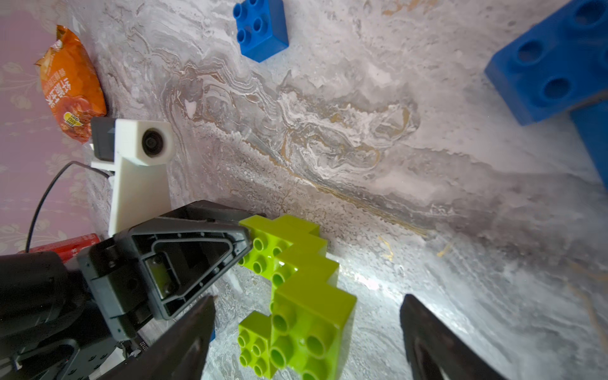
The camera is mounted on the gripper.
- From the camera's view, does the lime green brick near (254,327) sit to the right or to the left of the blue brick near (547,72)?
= left
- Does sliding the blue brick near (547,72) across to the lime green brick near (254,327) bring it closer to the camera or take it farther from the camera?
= farther
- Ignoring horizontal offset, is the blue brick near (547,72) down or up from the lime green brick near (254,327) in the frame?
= up
